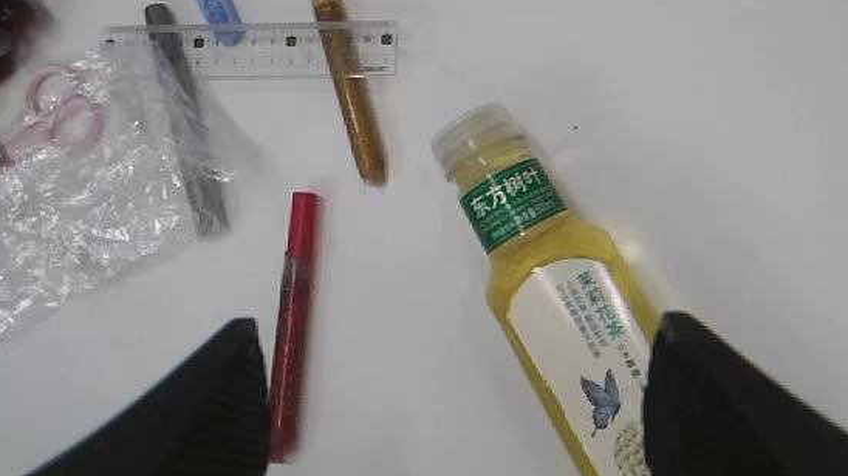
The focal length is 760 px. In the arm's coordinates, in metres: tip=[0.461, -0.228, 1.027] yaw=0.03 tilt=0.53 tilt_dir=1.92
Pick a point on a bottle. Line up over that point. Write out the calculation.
Bottle: at (577, 319)
Going straight down, the gripper lands at: (527, 274)
Gap right in the picture ≈ 0.020 m
Gap up in the picture ≈ -0.017 m
Picture right, in the arm's axes = (cos(yaw), sin(yaw)) = (cos(0.03), sin(0.03)) = (1.000, 0.030)
Picture up, in the arm's axes = (-sin(yaw), cos(yaw)) = (-0.030, 1.000)
Move = gap right * picture right + gap up * picture up = 0.020 * (1.000, 0.030) + (-0.017) * (-0.030, 1.000) = (0.021, -0.016) m
Goal = tip + move = (0.461, -0.228) + (0.021, -0.016) = (0.482, -0.244) m
Distance to move = sqrt(0.021^2 + (-0.016)^2) = 0.026 m
Lined up before the move (within 0.02 m)? 0.026 >= 0.02, so no
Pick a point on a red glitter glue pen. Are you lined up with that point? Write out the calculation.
Red glitter glue pen: at (296, 283)
Going straight down, the gripper lands at: (527, 274)
Gap right in the picture ≈ -0.116 m
Gap up in the picture ≈ -0.008 m
Picture right, in the arm's axes = (cos(yaw), sin(yaw)) = (cos(0.03), sin(0.03)) = (1.000, 0.030)
Picture up, in the arm's axes = (-sin(yaw), cos(yaw)) = (-0.030, 1.000)
Move = gap right * picture right + gap up * picture up = -0.116 * (1.000, 0.030) + (-0.008) * (-0.030, 1.000) = (-0.116, -0.011) m
Goal = tip + move = (0.461, -0.228) + (-0.116, -0.011) = (0.345, -0.239) m
Distance to move = sqrt((-0.116)^2 + (-0.011)^2) = 0.117 m
Lined up (within 0.02 m)? 0.117 >= 0.02, so no
